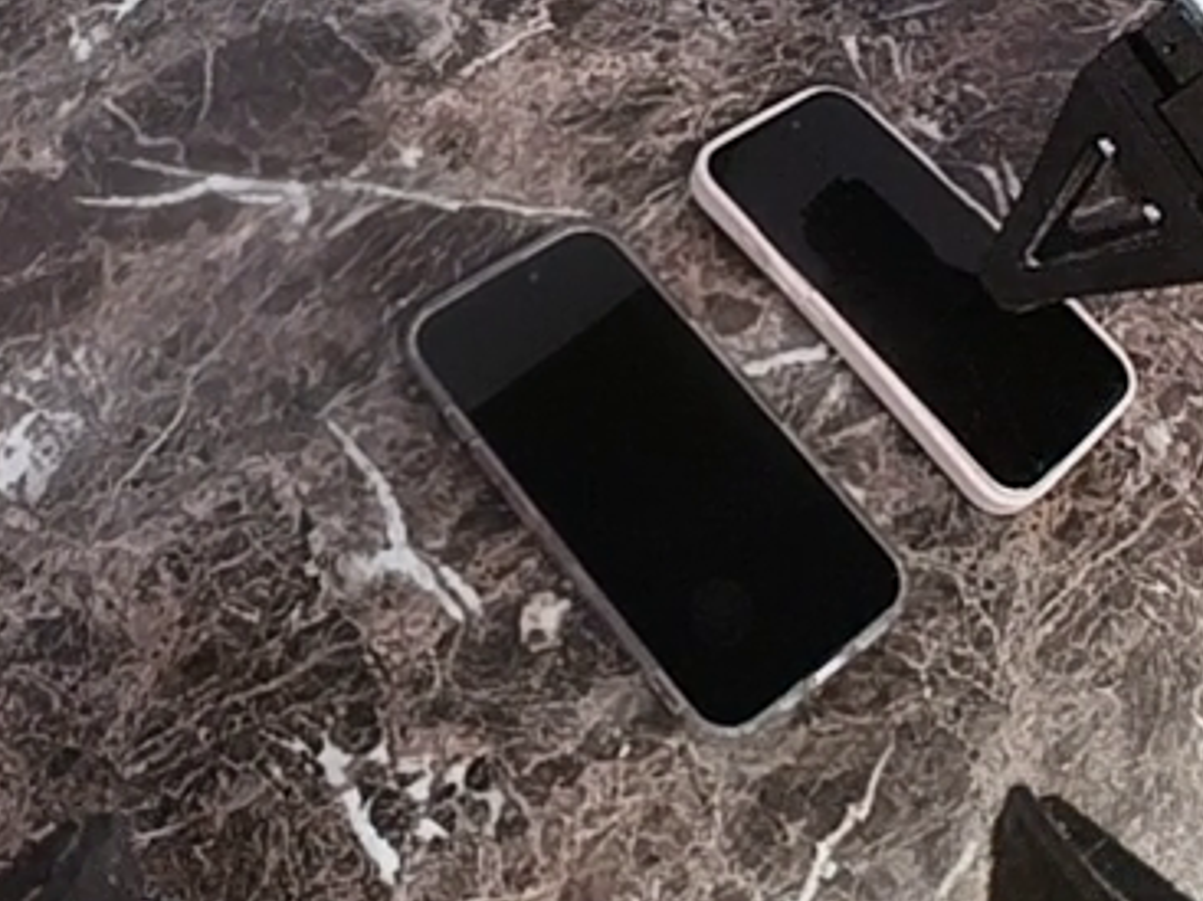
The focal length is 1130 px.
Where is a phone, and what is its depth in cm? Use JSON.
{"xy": [703, 529], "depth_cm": 29.2}
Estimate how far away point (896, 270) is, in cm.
33.7
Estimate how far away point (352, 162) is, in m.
0.37
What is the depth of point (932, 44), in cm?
41.2
